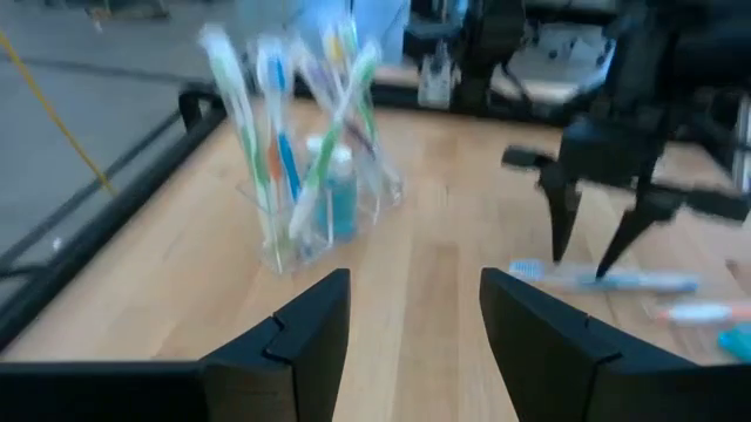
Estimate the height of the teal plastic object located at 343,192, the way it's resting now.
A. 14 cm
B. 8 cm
B. 8 cm
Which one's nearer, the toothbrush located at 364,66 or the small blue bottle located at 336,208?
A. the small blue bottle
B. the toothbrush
B. the toothbrush
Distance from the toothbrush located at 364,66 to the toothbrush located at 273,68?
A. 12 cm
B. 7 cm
B. 7 cm
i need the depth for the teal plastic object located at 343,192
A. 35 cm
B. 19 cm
A. 35 cm
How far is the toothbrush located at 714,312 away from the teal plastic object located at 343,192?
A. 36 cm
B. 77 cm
A. 36 cm
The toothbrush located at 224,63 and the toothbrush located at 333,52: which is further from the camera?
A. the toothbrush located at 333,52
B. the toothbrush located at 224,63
A. the toothbrush located at 333,52
